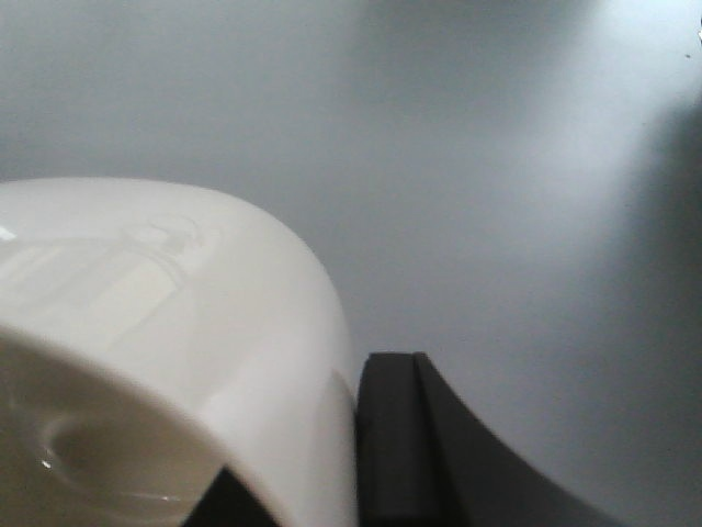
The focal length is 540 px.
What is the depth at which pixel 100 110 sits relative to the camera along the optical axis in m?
1.639

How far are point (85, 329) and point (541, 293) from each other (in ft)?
3.829

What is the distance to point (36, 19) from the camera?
195.6 cm

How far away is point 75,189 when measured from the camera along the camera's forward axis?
0.220m

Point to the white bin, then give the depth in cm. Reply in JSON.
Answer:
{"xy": [166, 309], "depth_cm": 9.5}

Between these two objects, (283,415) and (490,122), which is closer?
(283,415)

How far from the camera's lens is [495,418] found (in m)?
1.034

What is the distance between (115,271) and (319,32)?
1.856 m

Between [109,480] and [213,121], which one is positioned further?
[213,121]

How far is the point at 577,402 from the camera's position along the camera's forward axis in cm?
104.1

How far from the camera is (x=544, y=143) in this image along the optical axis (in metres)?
1.434

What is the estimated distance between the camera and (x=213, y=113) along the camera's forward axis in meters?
1.598

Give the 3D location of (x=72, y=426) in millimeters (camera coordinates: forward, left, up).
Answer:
(146, 74, -47)

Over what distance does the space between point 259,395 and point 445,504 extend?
1.34 inches

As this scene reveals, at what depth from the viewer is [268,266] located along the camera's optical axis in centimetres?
20.7

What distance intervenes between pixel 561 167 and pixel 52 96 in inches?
59.22

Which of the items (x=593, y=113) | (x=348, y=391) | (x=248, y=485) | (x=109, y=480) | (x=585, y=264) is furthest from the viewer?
(x=593, y=113)

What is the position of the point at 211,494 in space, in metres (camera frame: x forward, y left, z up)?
(0.082, 0.021, -0.037)
